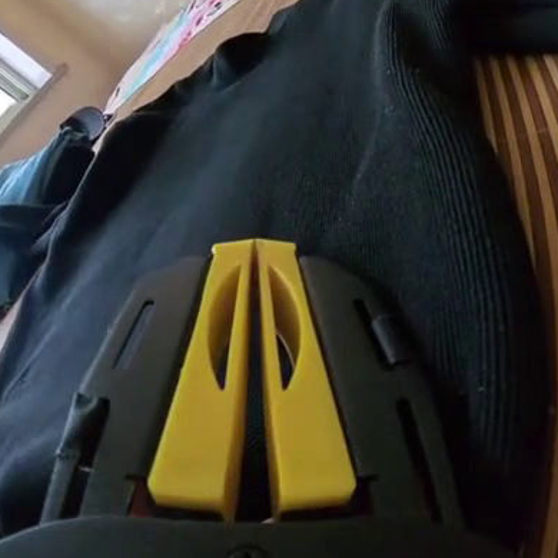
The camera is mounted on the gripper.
What is the depth value of pixel <82, 79>, in centimetres? Roughly is fine. Use a full sentence. From where the picture was taken, pixel <82, 79> is about 165 cm away.
What is the depth value of pixel <377, 462>, in centimetres? Roughly is fine. Use a full sentence. From the lens, pixel <377, 462> is about 7 cm away.
How far is pixel <419, 397> from me, looking through this camera, in centimetres? Roughly is fine. Use a full sentence. Pixel <419, 397> lies at roughly 8 cm from the camera.
Along the optical axis, what's the offset from pixel <475, 37> to pixel <93, 27>, in centimetres? Roughly is fine. Use a full sentence. Pixel <93, 27> sits deeper in the scene than pixel <475, 37>, by 143 cm.
